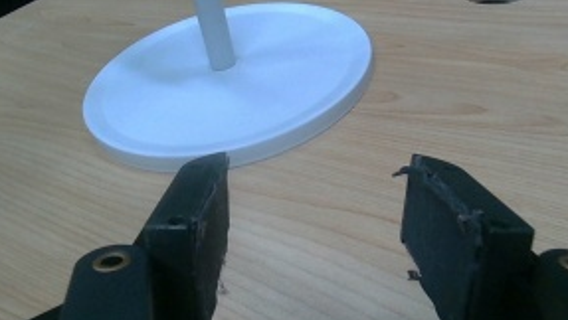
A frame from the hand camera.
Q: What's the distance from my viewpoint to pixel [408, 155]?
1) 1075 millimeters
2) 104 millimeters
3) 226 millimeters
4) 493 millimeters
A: 3
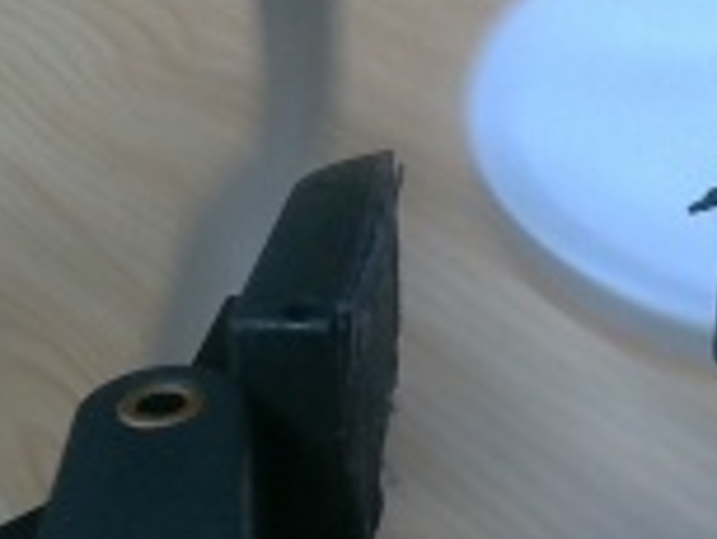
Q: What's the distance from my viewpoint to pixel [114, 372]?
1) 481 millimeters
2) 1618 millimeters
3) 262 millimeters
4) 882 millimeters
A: 3
